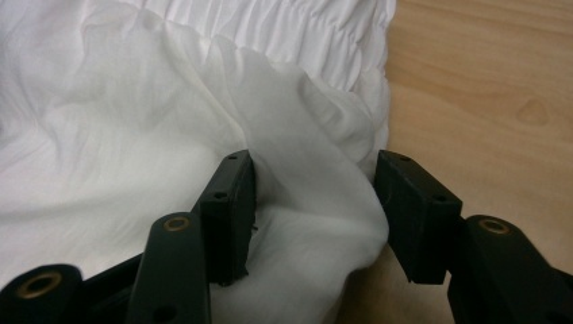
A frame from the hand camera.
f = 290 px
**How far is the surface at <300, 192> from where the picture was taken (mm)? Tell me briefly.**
Looks like 90 mm.

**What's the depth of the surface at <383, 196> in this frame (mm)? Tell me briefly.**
Looks like 90 mm.

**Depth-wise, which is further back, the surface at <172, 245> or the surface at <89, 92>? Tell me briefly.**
The more distant is the surface at <89, 92>.

